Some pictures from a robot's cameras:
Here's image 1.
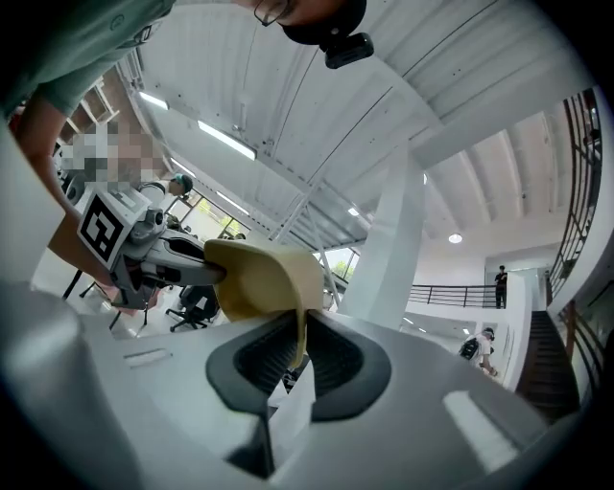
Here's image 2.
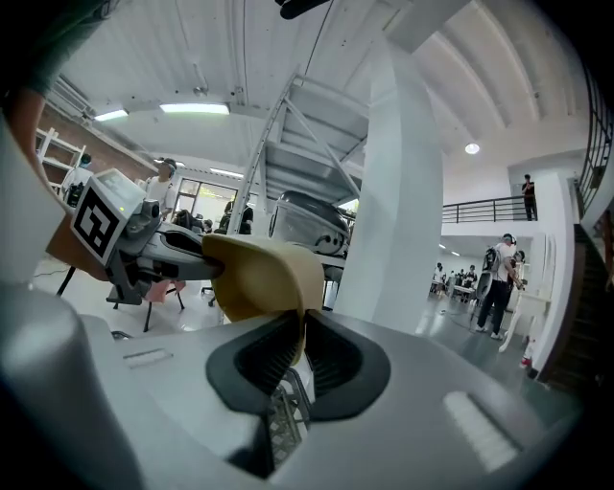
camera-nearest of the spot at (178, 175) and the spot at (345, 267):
the spot at (345, 267)
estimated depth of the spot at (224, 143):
2.49 m
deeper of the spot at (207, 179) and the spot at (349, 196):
the spot at (207, 179)
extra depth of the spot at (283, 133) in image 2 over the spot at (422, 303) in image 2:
0.54 m
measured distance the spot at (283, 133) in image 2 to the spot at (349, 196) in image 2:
0.67 m
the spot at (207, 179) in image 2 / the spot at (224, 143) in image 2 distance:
2.49 m
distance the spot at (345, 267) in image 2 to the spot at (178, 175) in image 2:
6.60 m
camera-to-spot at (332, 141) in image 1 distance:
1.44 m
